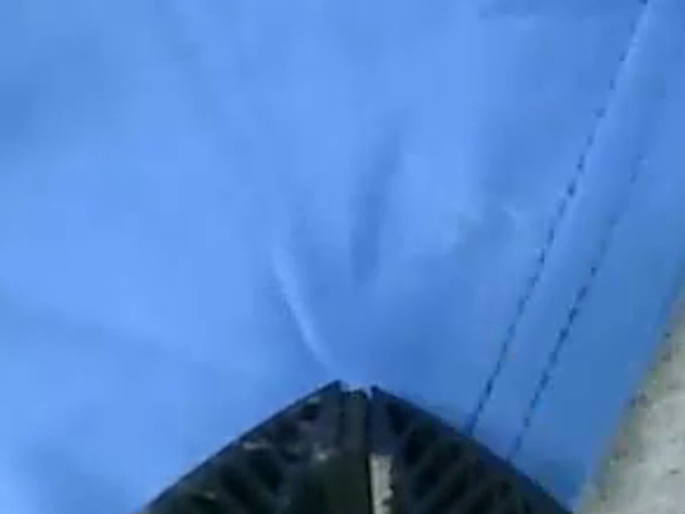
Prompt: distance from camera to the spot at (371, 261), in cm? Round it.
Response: 15 cm

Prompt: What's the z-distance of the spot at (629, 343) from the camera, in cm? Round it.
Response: 15 cm

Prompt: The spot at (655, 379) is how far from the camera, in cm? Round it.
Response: 15 cm

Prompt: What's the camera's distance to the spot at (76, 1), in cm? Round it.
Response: 14 cm

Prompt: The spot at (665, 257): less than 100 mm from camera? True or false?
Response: False

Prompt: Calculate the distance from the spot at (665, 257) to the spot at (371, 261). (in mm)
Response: 40 mm

